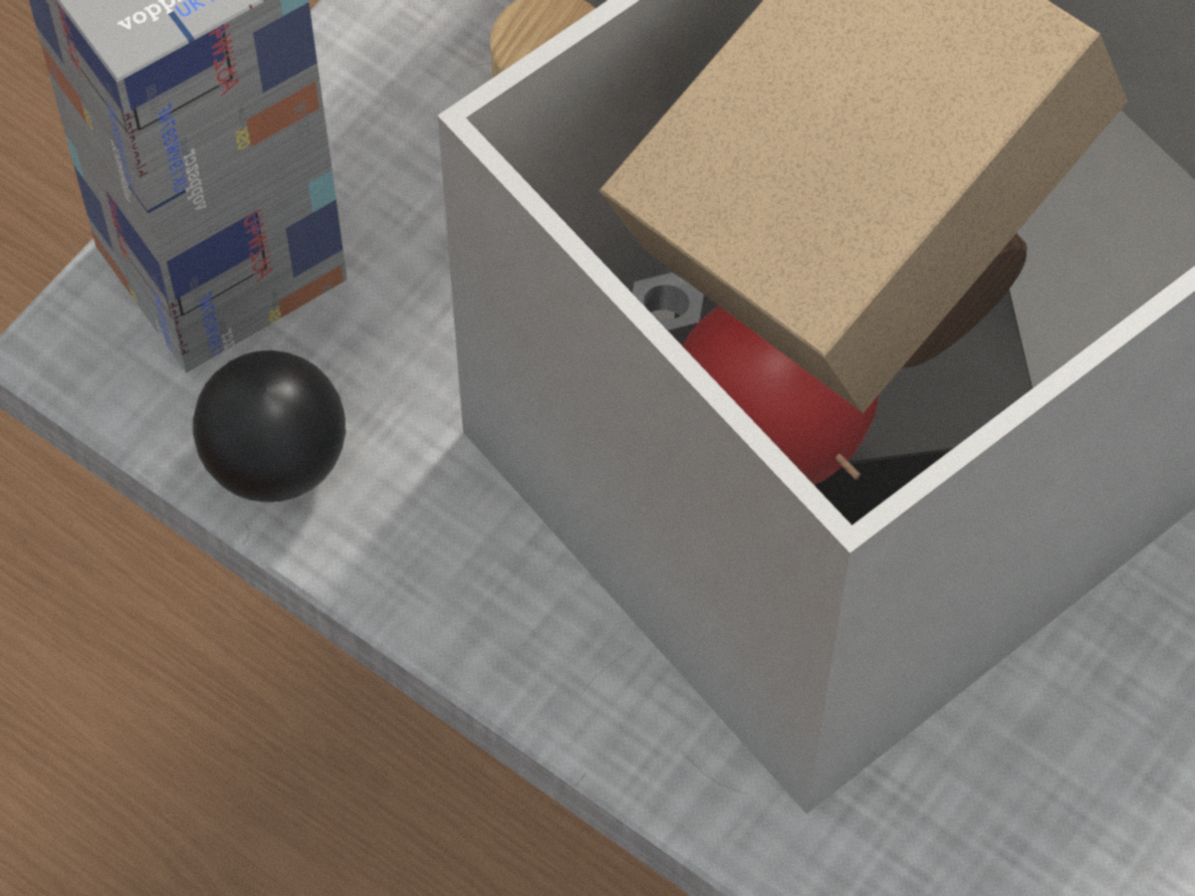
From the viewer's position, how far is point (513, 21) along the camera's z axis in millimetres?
1264

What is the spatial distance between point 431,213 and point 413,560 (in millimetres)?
151

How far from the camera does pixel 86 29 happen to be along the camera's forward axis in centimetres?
106.1

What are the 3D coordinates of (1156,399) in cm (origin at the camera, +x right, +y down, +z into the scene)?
(18.5, -1.6, 105.7)

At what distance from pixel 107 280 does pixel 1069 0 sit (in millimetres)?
395

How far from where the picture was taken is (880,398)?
1.15m

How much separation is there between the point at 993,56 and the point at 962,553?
16.0 cm

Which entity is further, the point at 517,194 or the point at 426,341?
the point at 426,341

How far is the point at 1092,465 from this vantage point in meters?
1.06

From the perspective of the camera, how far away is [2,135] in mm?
2176

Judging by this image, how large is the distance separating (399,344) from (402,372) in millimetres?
12

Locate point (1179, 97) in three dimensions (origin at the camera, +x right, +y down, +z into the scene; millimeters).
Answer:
(226, -136, 1240)

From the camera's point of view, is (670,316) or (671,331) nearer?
(671,331)

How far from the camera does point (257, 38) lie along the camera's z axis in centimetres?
108.1

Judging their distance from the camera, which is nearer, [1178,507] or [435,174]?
[1178,507]

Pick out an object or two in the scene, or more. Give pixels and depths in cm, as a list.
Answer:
- ball [269,426]: 116.0 cm

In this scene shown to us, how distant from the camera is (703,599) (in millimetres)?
1098

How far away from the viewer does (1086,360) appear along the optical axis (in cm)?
98.3
